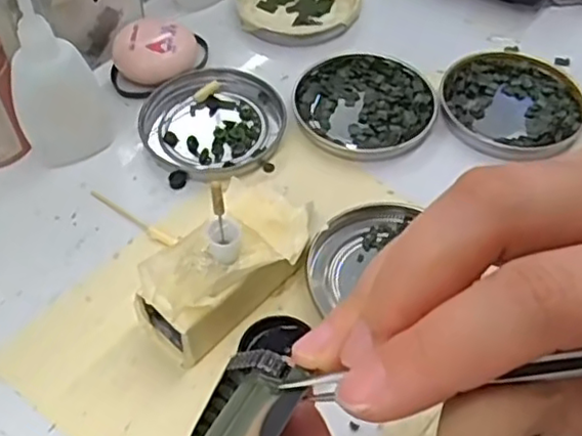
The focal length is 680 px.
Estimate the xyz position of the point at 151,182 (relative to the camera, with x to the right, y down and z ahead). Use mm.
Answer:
(-74, -19, 356)

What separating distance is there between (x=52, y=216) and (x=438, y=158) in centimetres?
20.6

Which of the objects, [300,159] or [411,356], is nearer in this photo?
[411,356]

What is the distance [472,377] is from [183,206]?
23.6 cm

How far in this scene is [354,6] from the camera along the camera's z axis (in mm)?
432

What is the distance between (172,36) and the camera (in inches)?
15.42

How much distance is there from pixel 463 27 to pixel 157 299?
11.45 inches

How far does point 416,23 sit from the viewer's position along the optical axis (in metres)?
0.46

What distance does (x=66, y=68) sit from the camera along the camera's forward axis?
12.82 inches

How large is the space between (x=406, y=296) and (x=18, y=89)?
0.821 ft

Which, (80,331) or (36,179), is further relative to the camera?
(36,179)

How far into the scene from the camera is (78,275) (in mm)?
320

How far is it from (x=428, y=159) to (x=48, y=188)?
0.668 ft

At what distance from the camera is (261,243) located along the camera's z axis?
0.29 meters

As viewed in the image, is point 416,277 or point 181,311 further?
point 181,311

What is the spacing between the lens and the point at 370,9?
0.46 m

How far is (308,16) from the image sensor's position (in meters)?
0.44

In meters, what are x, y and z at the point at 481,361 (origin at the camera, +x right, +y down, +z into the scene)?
(0.037, 0.028, 0.132)

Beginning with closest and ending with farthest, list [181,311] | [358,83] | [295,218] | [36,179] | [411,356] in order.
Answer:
1. [411,356]
2. [181,311]
3. [295,218]
4. [36,179]
5. [358,83]

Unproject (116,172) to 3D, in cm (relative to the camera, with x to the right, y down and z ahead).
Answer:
(-9.4, -2.5, 36.0)

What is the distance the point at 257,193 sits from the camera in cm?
31.1

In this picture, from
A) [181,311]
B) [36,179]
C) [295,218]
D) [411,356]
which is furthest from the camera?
[36,179]
